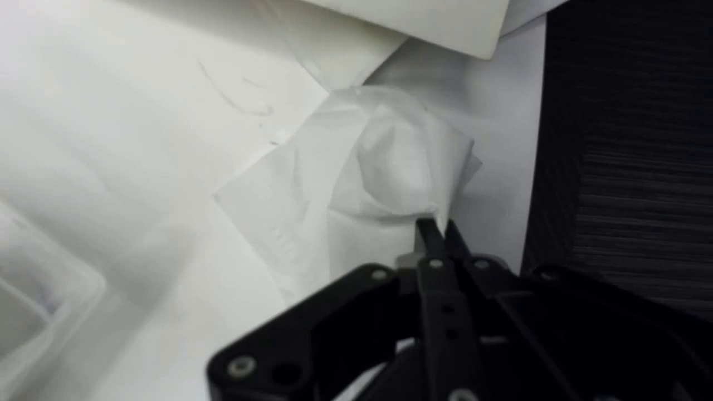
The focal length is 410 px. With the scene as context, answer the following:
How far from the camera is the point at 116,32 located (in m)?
0.197

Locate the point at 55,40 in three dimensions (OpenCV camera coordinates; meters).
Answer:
(-0.144, -0.077, 0.194)

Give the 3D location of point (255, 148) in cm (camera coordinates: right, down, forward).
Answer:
(-5.3, -2.7, 21.0)

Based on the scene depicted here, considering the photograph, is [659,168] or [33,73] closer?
[33,73]

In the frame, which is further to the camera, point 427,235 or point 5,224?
point 5,224

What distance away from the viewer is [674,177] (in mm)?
1044

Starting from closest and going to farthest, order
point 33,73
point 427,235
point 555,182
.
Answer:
point 427,235 → point 33,73 → point 555,182

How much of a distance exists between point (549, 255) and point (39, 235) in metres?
1.066

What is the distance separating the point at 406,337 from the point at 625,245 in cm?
114.6

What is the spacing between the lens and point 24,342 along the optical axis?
0.207 m

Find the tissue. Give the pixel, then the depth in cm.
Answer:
(385, 161), 16.9 cm

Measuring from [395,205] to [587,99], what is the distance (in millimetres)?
1035

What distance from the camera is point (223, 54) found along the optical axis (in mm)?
203

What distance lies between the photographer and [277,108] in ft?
0.685

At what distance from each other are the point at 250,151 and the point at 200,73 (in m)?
0.045

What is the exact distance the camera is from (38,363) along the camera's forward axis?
0.209m

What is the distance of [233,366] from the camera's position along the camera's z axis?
8.5 centimetres

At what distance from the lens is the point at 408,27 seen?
0.163 m
